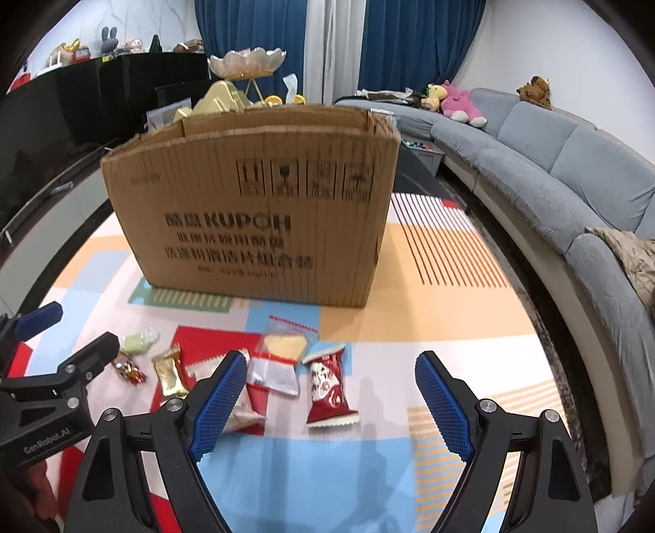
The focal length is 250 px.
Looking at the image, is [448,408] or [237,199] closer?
[448,408]

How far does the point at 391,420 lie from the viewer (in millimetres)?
157

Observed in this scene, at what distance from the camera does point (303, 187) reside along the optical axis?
0.142 meters

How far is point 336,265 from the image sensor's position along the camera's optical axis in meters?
0.187

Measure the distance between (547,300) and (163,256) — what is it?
3.967ft

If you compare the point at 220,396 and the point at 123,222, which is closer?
the point at 220,396

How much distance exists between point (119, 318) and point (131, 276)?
68 millimetres

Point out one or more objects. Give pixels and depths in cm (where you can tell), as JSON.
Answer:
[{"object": "yellow cake", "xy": [283, 349], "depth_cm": 18.2}, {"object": "red-white packet", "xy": [241, 414], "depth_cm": 13.1}, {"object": "grey sofa", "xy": [552, 172]}, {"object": "red snack packet", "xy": [327, 389], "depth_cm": 15.5}]

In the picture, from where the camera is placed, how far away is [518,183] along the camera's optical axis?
0.707 metres

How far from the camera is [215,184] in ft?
0.463

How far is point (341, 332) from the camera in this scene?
0.209 metres

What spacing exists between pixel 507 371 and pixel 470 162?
126.4cm

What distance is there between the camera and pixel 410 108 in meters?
1.580

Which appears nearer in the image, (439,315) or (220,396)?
(220,396)

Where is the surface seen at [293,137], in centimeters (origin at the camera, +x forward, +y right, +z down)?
(12.0, -2.0, -7.8)

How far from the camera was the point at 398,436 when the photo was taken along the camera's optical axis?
14.7cm

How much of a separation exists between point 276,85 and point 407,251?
8.341 ft

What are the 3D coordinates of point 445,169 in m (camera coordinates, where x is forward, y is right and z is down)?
(1.570, 0.832, -0.815)
